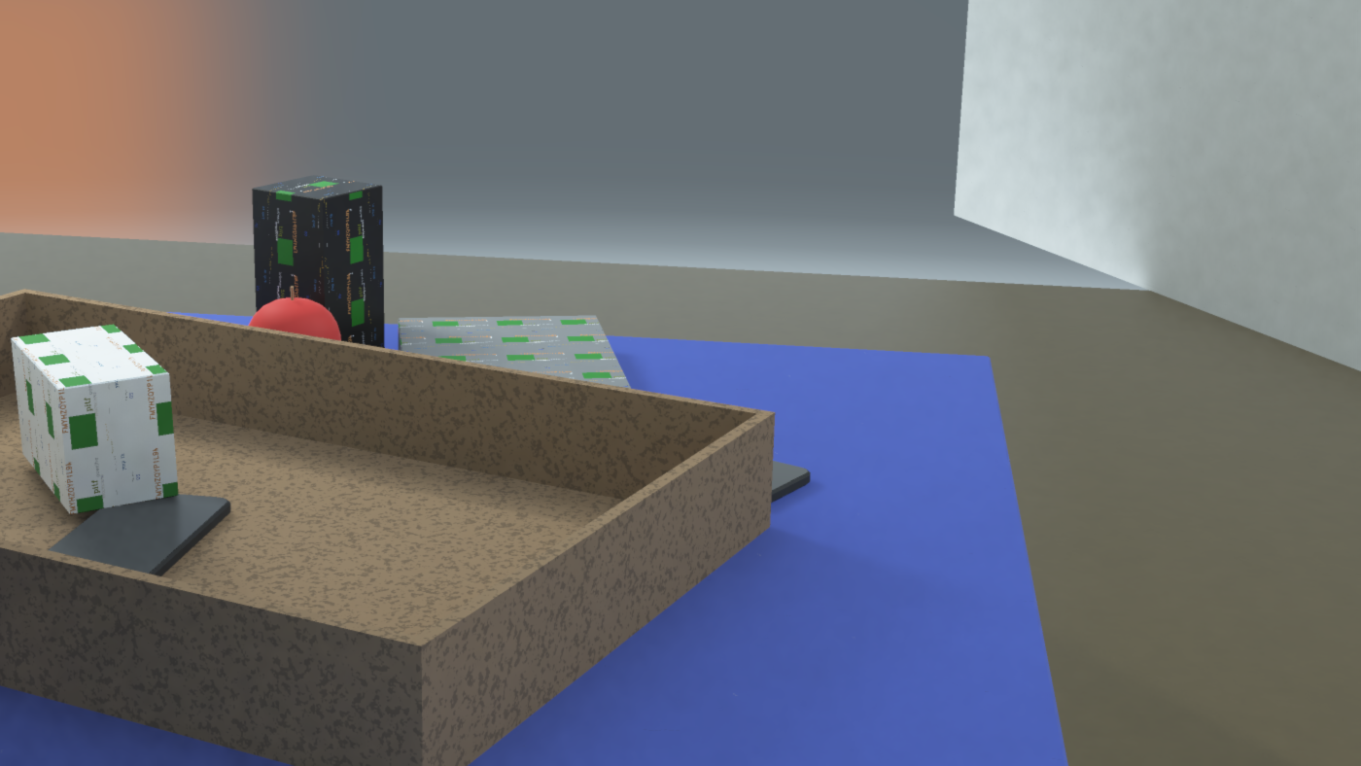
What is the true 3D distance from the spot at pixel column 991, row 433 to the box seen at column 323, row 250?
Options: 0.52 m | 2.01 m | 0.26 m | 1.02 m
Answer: 0.52 m
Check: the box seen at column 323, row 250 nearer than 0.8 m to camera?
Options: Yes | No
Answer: No
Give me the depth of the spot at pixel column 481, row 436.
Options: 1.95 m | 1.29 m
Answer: 1.29 m
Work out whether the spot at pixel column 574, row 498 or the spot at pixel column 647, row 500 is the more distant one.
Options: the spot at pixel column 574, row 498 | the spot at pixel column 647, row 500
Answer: the spot at pixel column 574, row 498
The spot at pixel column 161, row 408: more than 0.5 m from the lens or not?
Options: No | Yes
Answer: Yes
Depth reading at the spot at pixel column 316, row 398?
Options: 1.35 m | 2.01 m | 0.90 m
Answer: 1.35 m
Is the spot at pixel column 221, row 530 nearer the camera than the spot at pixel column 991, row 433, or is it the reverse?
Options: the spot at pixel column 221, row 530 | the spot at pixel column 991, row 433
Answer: the spot at pixel column 221, row 530
